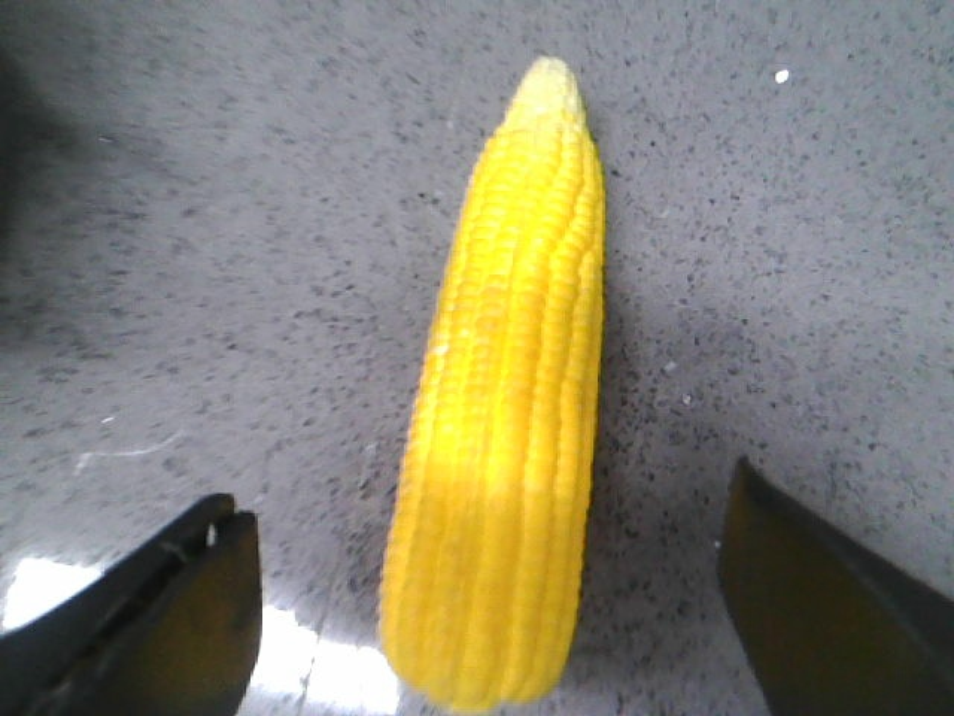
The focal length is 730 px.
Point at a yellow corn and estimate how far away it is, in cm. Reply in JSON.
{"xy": [485, 548], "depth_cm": 17.3}
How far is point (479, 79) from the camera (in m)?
0.253
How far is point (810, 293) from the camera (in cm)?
24.0
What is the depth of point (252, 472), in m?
0.219
